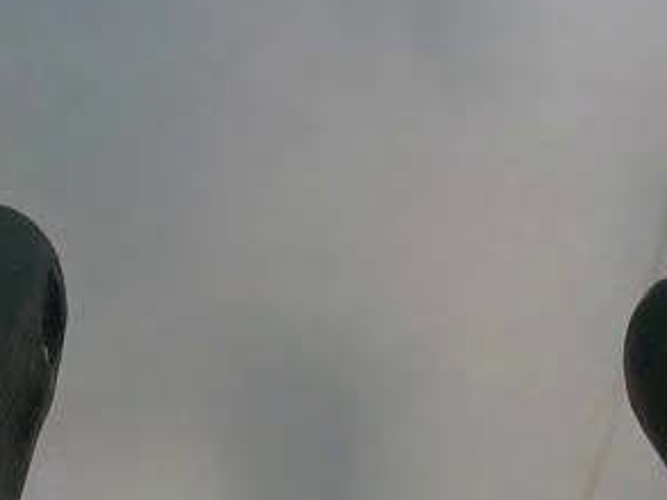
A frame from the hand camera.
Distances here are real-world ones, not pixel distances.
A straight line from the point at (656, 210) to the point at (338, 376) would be 9.7 inches long.
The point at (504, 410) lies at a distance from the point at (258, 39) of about 13.9 inches.
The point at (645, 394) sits 3.9 inches from the camera.
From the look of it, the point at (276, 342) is 23.1 inches from the camera.
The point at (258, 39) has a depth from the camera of 18.9 inches.
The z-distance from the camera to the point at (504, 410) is 27.2 inches.
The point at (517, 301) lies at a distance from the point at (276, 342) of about 6.8 inches.
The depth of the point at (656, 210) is 25.2 inches.
